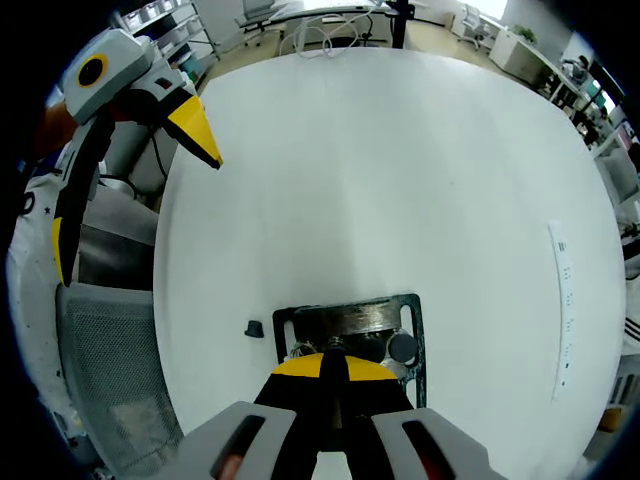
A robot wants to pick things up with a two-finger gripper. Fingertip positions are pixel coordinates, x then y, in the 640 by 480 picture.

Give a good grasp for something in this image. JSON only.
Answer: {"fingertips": [[256, 353], [257, 302]]}

